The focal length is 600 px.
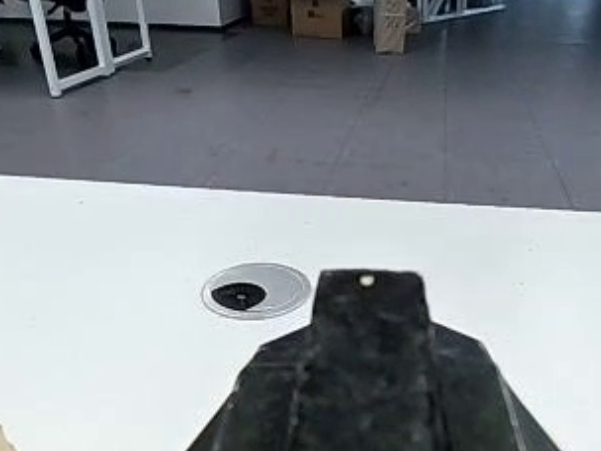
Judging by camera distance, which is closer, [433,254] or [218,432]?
[218,432]

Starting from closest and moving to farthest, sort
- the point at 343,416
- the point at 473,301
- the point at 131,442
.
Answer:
the point at 343,416, the point at 131,442, the point at 473,301

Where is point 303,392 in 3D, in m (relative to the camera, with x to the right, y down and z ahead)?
(0.000, 0.019, 0.067)

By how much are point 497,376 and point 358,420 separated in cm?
2.0

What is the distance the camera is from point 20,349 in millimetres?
259

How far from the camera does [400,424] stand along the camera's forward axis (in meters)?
0.061

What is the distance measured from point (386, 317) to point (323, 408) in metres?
0.018

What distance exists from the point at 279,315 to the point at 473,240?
0.397ft

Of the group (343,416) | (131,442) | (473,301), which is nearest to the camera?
(343,416)

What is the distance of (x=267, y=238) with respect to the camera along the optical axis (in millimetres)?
335

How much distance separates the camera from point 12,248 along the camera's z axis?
338 millimetres

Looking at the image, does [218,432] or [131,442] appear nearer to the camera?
[218,432]

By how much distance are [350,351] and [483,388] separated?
17 millimetres

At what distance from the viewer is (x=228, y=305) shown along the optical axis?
0.280 m

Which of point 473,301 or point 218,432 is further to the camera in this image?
point 473,301

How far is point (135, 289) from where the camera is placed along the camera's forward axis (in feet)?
0.971

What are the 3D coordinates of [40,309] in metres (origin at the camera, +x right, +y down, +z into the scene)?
(-0.115, 0.039, 0.284)

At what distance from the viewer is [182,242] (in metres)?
0.334

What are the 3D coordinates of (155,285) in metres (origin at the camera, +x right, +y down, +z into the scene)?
(-0.069, 0.030, 0.297)

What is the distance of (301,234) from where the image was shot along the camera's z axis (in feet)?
1.110

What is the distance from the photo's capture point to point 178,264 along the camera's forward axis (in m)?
0.315
